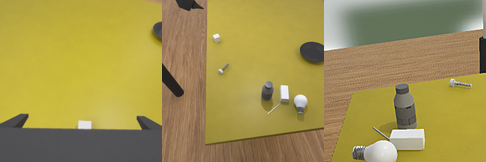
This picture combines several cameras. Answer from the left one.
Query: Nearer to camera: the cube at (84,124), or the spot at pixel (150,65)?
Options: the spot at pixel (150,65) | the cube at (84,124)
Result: the cube at (84,124)
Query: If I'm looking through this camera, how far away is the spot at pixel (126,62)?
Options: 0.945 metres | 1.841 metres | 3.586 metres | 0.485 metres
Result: 0.485 metres
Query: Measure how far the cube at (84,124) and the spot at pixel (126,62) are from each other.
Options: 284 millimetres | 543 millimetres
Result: 284 millimetres
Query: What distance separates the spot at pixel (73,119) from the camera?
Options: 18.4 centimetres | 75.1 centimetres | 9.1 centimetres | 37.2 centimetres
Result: 37.2 centimetres
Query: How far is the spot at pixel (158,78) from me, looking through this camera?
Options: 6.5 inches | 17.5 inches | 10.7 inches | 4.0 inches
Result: 17.5 inches
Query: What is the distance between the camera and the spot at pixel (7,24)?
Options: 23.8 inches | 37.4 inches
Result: 23.8 inches
